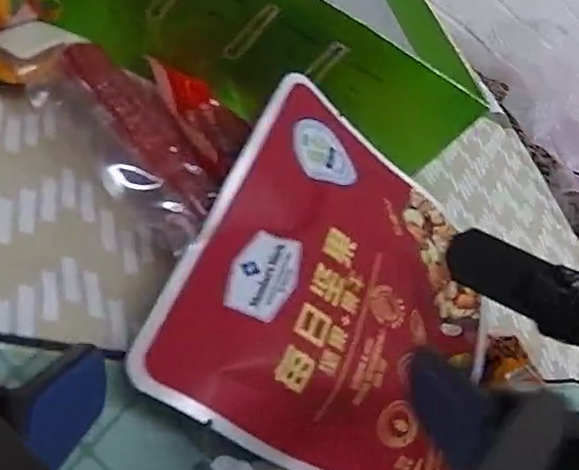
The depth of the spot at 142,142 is 19.6 centimetres.
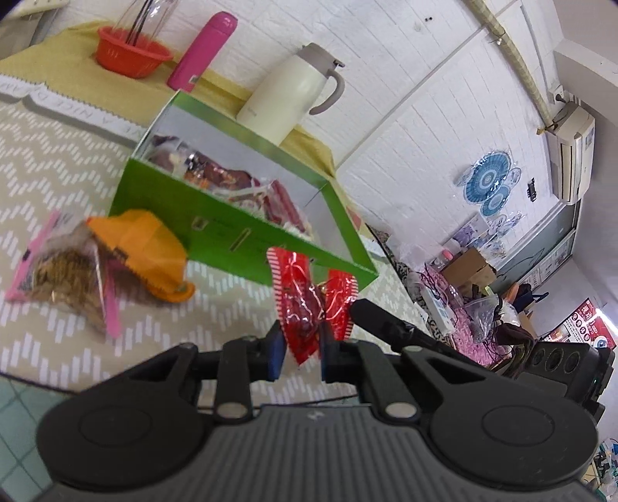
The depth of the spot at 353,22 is 54.0 centimetres.
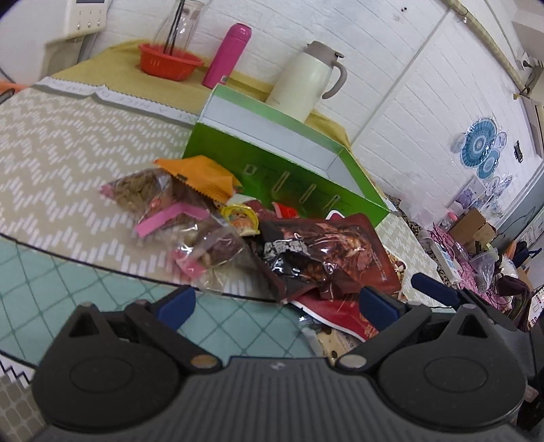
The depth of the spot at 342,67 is 56.4 centimetres.
